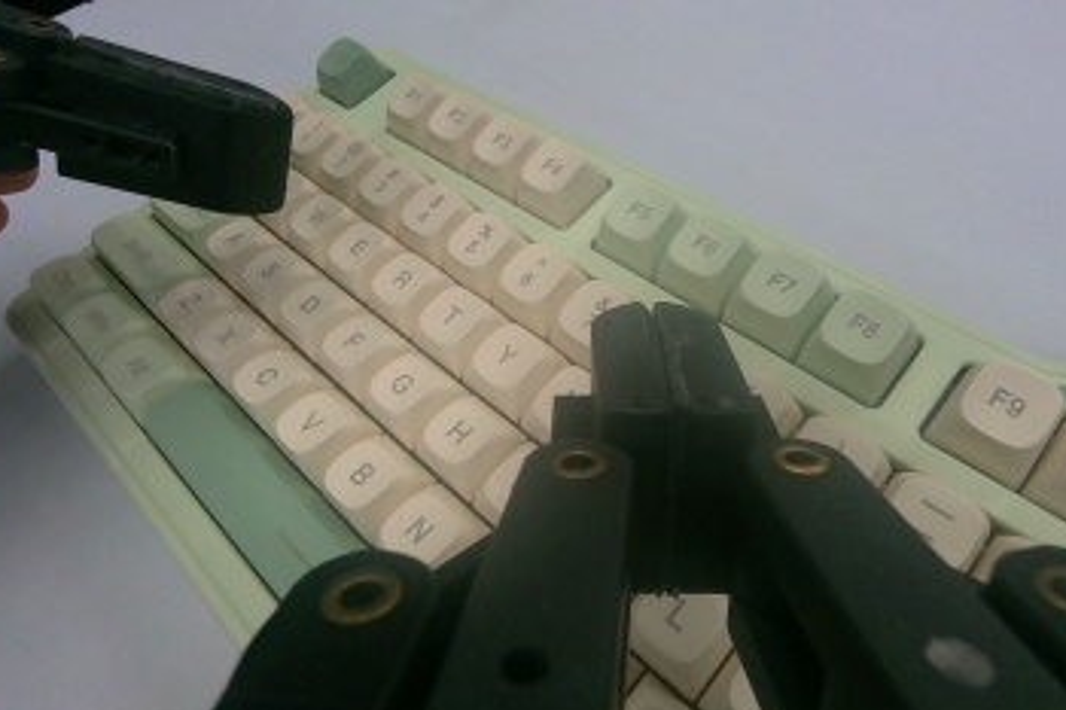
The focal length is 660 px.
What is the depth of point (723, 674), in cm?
10.6
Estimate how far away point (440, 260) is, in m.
0.165
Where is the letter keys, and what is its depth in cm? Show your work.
Pixel: (461, 428)
Edge pixels: (440, 473), (495, 412)
Span in pixels = sqrt((495 - 440)^2 + (473 - 412)^2) = 82 px
Physical span ≈ 1.7 cm
Distance = focal length * physical span / span in pixels = 660 * 1.7 / 82 = 13.7 cm
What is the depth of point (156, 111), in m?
0.124
